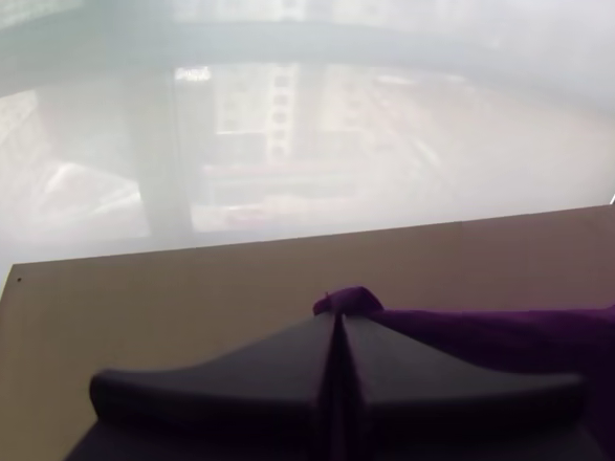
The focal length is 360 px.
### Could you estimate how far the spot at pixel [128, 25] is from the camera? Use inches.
16.4 inches from the camera.

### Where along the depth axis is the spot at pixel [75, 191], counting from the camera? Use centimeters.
Depth: 56.8 centimeters.

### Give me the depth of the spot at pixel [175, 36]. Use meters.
0.448 meters from the camera.

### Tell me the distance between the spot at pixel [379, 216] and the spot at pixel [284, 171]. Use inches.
9.3 inches or so.

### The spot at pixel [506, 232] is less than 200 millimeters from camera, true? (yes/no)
no

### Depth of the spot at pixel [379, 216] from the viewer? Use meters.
Estimated at 0.759 meters.

